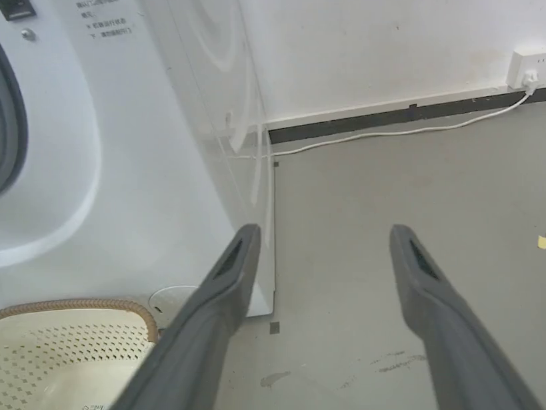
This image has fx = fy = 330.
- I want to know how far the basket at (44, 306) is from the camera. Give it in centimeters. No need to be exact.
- 47 centimeters
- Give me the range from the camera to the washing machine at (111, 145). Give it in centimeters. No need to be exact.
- 31 centimeters
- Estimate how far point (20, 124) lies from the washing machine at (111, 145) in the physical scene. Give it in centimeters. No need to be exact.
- 9 centimeters
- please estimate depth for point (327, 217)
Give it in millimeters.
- 689 millimeters
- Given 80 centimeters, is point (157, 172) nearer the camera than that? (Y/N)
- Y
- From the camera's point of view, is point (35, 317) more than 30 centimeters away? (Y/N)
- Y
